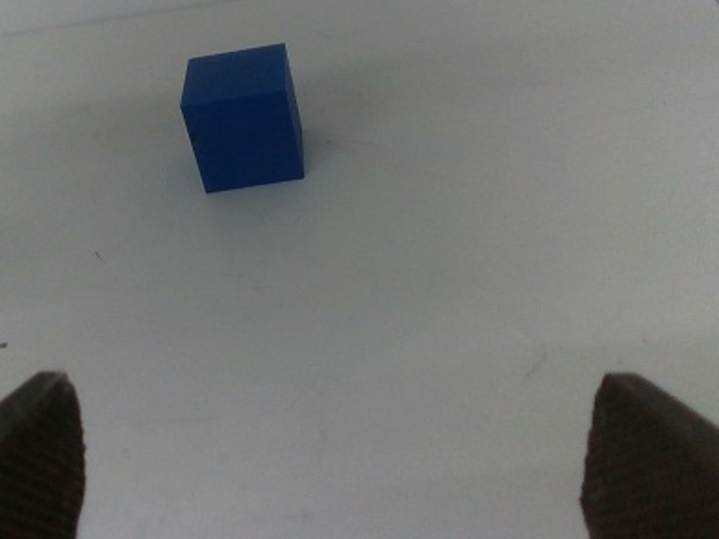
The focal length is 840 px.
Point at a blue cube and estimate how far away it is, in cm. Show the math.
Pixel: (241, 115)
Opposite edges: (229, 52), (252, 183)
Size in pixels = sqrt((252 - 229)**2 + (183 - 52)**2) = 133 px
Real size ~ 6.9 cm
Depth = focal length * real size / size in pixels = 840 * 6.9 / 133 = 43.6 cm
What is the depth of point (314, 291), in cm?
34.9
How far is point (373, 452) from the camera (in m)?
0.278
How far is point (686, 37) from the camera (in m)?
0.469
